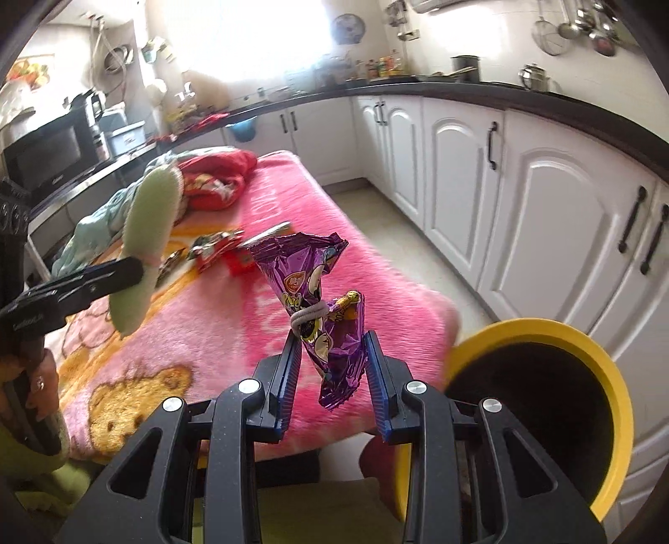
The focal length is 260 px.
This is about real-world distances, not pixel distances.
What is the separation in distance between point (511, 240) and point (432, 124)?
0.472 meters

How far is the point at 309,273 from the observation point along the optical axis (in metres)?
0.113

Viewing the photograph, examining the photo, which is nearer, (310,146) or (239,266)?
(239,266)

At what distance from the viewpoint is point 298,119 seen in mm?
1378

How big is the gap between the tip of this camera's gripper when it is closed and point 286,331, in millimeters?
99

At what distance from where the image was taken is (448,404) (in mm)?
68

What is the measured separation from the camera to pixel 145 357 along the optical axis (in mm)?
210

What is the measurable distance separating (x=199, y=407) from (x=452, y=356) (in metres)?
0.217

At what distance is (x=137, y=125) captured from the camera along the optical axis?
999 millimetres

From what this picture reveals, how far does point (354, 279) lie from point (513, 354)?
0.201 metres

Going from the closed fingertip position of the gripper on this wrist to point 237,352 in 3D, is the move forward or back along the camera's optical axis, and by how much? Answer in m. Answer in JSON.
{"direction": "forward", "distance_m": 0.078}

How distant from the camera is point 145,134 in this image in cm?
115.2

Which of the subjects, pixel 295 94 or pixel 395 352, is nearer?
pixel 395 352

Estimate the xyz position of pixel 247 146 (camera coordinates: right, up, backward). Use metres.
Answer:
(-0.528, 0.800, -1.396)

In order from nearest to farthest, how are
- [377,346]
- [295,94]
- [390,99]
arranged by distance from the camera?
1. [377,346]
2. [390,99]
3. [295,94]

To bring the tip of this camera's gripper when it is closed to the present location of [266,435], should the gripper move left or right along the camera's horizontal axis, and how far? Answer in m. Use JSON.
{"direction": "left", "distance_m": 0.021}

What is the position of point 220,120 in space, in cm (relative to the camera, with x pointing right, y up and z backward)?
(-68.3, 94.0, -125.4)

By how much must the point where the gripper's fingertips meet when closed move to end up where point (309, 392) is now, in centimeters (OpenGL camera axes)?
(-1.8, -4.8, -4.2)

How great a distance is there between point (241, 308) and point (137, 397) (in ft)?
0.487

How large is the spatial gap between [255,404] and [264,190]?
486 millimetres

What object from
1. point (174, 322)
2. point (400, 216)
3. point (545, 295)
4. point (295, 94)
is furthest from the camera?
point (295, 94)

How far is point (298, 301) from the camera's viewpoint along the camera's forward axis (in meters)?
0.111

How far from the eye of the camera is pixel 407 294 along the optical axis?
0.238m

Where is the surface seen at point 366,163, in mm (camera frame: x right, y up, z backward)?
(219, 723, -1558)

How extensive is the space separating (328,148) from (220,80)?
1142 millimetres

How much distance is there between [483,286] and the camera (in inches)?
28.88
